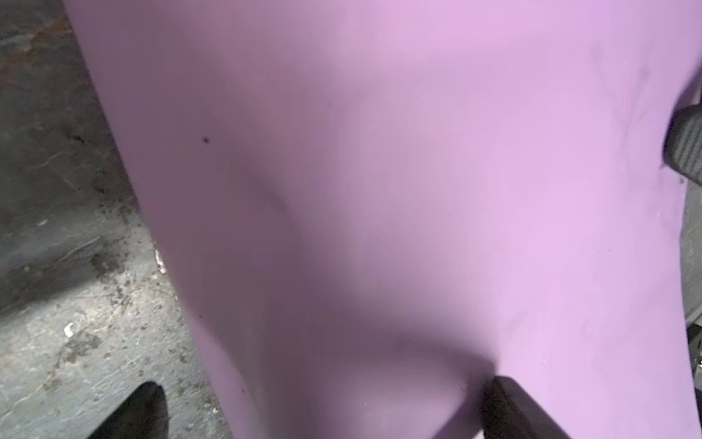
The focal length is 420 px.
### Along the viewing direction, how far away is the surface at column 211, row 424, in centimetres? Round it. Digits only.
15

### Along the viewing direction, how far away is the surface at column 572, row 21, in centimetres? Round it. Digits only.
6

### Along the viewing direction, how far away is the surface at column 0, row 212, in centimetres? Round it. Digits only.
10

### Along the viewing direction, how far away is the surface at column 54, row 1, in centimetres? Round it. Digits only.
9

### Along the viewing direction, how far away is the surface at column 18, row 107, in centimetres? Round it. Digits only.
9

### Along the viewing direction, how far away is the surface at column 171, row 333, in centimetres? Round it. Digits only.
13

